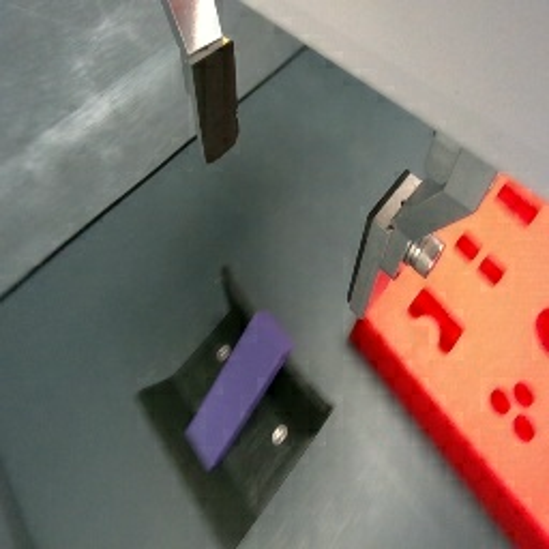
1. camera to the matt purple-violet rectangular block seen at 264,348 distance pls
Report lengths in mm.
249
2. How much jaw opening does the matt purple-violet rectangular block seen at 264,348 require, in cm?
3.5
